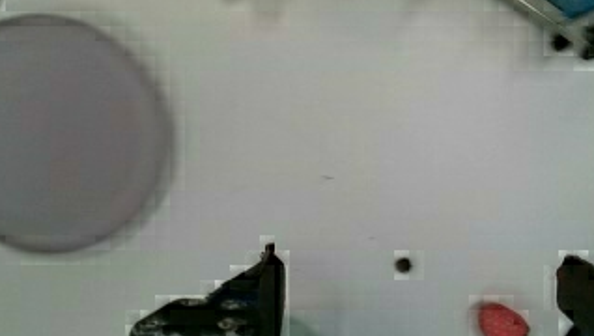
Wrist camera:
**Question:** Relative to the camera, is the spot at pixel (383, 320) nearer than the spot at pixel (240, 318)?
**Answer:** nope

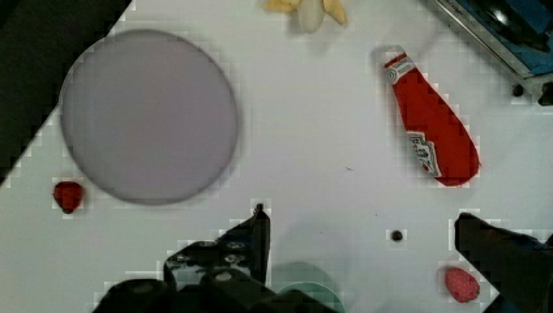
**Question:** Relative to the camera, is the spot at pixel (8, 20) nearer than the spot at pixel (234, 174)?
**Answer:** nope

